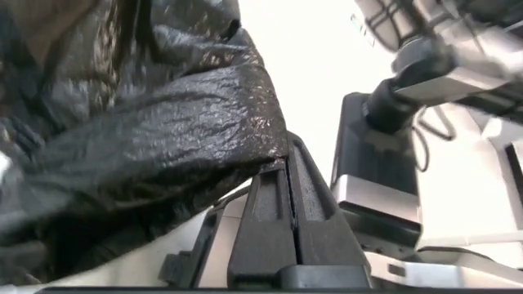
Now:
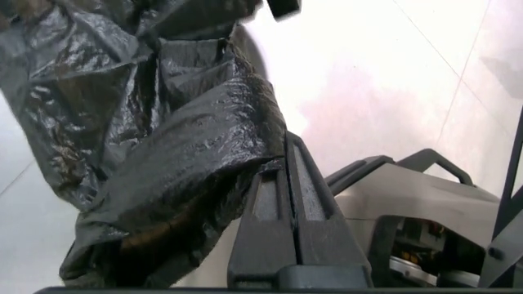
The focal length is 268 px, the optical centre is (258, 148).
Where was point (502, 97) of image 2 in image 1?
hidden
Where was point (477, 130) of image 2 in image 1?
hidden
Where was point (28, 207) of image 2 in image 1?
out of view
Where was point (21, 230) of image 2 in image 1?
out of view
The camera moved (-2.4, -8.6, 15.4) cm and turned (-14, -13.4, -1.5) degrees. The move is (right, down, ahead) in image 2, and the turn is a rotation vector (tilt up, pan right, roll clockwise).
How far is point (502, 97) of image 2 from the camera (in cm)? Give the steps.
Same point in image 1: hidden, so can't triangulate
Estimated depth ≈ 92.1 cm
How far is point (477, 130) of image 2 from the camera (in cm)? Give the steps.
Same point in image 1: hidden, so can't triangulate
Estimated depth ≈ 85.3 cm
